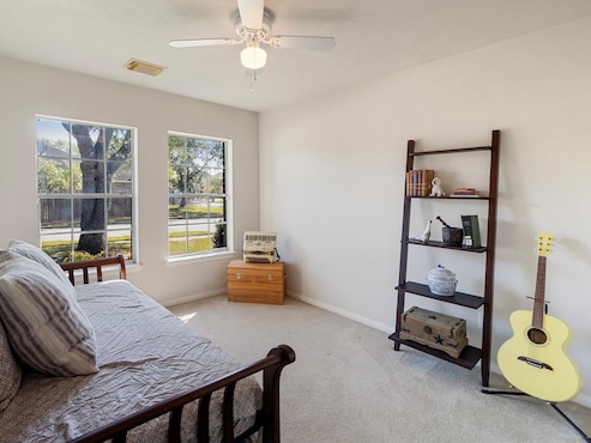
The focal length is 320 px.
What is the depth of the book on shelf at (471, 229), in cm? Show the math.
Endpoints: (469, 214), (473, 247)
Actual size ≈ 23.9 cm
Size in the image = sqrt((473 - 469)^2 + (247 - 214)^2) = 33 px
Depth = focal length * actual size / size in the image = 320 * 23.9 / 33 = 231.8 cm
